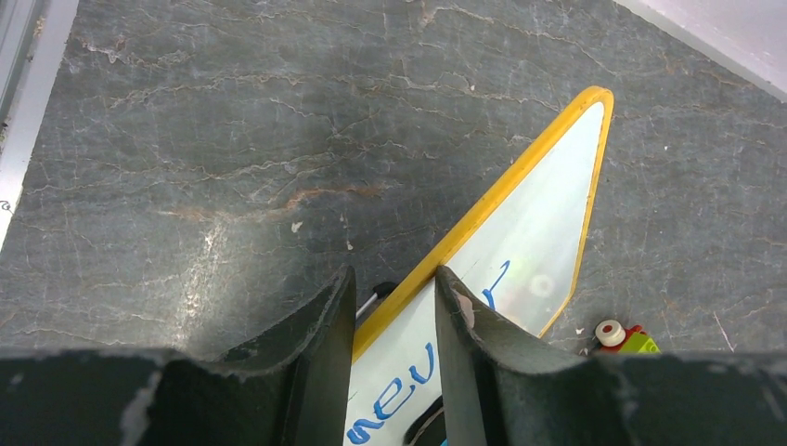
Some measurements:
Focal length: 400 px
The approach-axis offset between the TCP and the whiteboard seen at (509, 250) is 0.03 m.
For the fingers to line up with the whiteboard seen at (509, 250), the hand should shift 0.06 m to the right.
